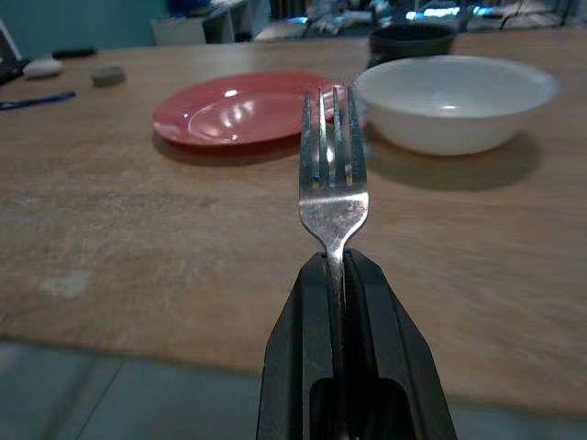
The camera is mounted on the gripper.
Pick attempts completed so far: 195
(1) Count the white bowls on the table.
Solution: One white bowl
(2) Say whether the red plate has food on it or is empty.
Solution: The red plate is empty.
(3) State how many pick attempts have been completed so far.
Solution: 195 pick attempts
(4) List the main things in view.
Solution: A metal fork held in a black gripper, a red plate, a white bowl, a dark round container and a few small items are in view on or above a wooden table.
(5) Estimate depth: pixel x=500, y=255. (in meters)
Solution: Close to 0.219 metres.
